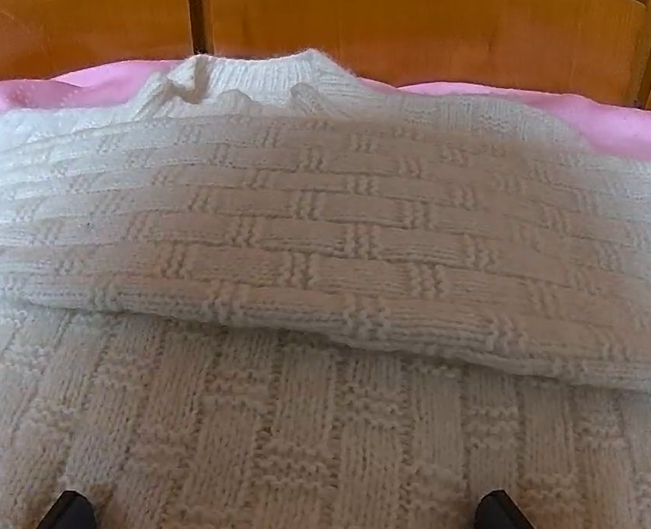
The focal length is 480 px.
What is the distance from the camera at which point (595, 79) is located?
1.153 feet

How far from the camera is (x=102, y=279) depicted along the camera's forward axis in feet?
0.437

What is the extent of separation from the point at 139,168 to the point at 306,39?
0.245 meters

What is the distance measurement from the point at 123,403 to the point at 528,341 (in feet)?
0.364

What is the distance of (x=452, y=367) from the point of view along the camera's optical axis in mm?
127

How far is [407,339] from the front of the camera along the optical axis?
0.123m

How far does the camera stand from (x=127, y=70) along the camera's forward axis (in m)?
0.356

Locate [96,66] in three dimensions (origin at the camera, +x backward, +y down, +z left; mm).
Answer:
(-377, -192, 200)

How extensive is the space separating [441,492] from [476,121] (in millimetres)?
180

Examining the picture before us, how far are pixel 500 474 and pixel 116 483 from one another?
9.6 cm

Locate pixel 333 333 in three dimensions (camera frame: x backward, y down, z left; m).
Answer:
(-0.125, 0.018, -0.002)

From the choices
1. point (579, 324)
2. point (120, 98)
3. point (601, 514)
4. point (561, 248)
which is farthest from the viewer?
point (120, 98)

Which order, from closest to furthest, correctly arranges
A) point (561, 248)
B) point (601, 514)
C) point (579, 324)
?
point (601, 514) → point (579, 324) → point (561, 248)

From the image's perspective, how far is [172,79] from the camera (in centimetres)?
26.9

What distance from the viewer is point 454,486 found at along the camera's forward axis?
0.103m

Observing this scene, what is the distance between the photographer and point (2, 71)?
371 millimetres

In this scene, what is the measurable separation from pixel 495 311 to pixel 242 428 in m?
0.076

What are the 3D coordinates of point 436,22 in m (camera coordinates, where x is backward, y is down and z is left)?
(-0.345, -0.199, -0.091)

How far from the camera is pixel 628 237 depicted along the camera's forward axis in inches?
6.21

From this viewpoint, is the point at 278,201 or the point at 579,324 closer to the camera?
the point at 579,324

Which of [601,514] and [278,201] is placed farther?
[278,201]

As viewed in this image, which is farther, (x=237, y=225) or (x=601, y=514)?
(x=237, y=225)

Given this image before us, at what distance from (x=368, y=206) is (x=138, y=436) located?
0.100 meters
